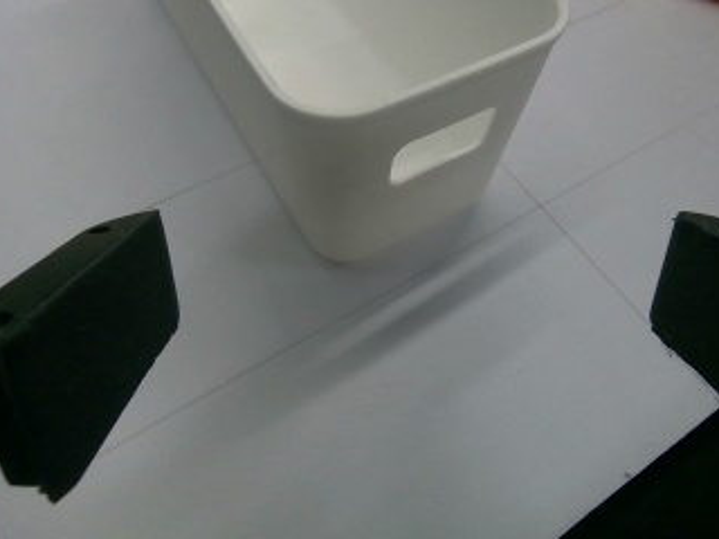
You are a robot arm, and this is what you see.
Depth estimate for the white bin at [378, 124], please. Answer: 13.0 cm
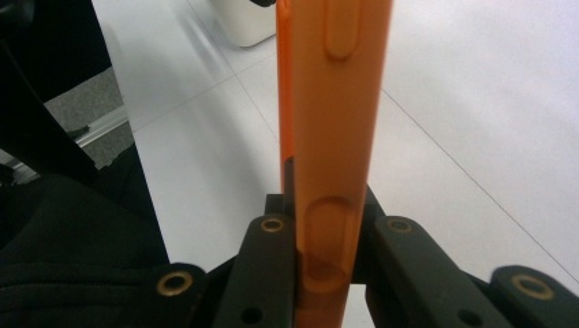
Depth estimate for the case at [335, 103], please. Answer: 5.2 cm
